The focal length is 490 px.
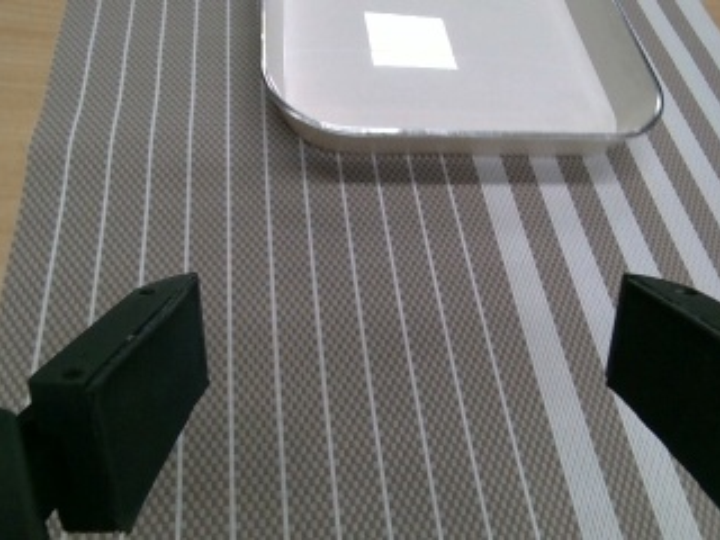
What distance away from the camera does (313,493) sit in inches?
4.91

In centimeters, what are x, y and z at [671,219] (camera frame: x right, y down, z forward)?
(11.7, -1.9, 18.1)

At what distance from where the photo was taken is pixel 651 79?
0.620 feet

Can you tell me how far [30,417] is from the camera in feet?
0.200

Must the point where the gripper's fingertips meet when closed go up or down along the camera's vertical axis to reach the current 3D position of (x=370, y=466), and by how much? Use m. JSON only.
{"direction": "down", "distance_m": 0.045}

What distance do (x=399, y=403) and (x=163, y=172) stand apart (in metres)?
0.108

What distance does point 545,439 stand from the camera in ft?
0.452

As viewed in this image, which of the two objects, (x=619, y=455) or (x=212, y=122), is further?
(x=212, y=122)

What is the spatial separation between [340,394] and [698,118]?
197 mm

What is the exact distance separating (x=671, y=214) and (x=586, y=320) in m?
0.063

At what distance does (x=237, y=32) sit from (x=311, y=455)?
6.53 inches

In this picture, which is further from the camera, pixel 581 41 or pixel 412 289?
pixel 581 41

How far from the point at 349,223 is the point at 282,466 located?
0.255ft

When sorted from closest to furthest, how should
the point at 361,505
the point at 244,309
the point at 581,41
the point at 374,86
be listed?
1. the point at 361,505
2. the point at 244,309
3. the point at 374,86
4. the point at 581,41

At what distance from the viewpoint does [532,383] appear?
0.475 ft

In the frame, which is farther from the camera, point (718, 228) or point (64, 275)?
point (718, 228)

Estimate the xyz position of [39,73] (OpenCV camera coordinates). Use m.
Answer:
(-0.117, -0.072, 0.178)

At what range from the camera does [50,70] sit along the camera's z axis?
7.04 inches

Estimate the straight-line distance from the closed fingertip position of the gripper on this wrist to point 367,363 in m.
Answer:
0.036

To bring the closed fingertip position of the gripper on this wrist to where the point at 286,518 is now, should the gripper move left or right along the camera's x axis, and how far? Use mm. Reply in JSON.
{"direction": "left", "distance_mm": 29}

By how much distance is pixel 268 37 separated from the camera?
0.181 metres

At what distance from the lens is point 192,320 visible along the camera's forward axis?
0.281ft

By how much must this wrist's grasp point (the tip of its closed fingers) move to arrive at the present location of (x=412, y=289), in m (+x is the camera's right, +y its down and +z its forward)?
(0.006, -0.001, 0.041)

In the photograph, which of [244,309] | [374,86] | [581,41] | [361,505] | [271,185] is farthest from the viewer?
[581,41]

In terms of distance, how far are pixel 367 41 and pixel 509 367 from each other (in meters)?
0.145

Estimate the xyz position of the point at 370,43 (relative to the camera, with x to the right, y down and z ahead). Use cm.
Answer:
(0.4, -9.5, 20.5)

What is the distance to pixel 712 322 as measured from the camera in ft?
0.230
